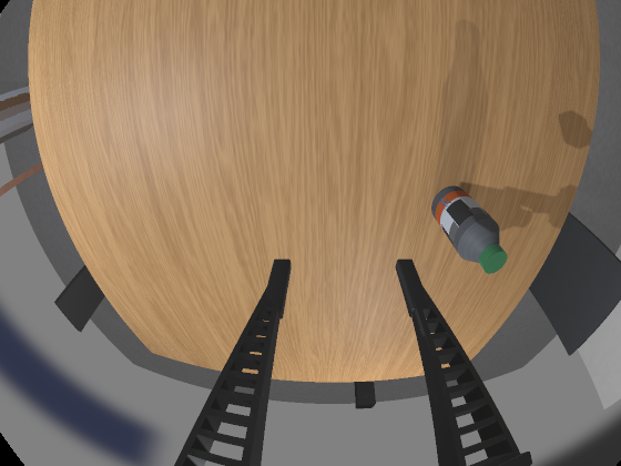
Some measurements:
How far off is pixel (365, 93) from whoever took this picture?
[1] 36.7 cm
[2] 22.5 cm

2

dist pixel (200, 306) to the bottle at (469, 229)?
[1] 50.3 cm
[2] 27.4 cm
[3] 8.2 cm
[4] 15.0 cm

1

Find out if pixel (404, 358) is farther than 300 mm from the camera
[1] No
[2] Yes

2

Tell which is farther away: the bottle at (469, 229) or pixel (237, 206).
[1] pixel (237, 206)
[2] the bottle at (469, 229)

1

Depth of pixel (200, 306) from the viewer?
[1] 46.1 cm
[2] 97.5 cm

1

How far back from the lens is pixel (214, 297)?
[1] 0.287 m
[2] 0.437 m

2

